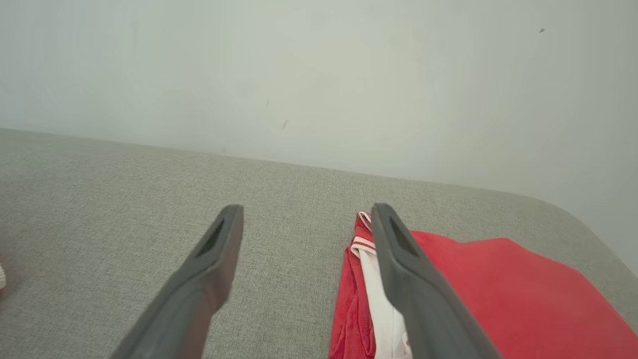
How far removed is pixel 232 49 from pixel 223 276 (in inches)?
20.21

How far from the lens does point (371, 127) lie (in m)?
0.565

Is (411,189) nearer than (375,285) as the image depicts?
No

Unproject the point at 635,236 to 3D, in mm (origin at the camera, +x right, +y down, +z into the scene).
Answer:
(632, 114, 621)

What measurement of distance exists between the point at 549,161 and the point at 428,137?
0.222 meters

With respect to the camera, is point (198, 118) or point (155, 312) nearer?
point (155, 312)

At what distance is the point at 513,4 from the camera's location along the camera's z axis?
0.456 metres

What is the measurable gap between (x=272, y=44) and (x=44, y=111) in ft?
1.591

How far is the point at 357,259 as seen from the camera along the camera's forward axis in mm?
257

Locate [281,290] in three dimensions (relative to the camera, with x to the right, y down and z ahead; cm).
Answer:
(-2.8, 8.2, 23.5)

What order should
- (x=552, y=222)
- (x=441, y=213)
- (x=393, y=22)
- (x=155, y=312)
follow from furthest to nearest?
1. (x=393, y=22)
2. (x=552, y=222)
3. (x=441, y=213)
4. (x=155, y=312)

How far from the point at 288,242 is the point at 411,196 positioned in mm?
179

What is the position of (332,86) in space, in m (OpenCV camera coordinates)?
(0.021, -0.156, 0.537)

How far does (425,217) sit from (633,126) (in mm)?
465

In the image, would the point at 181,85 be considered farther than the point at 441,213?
Yes

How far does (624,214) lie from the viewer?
60.0 cm

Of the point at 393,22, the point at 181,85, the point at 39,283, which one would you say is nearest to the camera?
the point at 39,283

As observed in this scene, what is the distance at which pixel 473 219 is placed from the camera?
0.359 m

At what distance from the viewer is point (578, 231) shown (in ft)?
1.245

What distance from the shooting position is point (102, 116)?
60.3 cm

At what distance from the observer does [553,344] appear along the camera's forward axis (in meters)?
0.196

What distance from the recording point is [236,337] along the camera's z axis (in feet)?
0.662

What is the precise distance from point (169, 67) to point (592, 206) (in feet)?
2.684
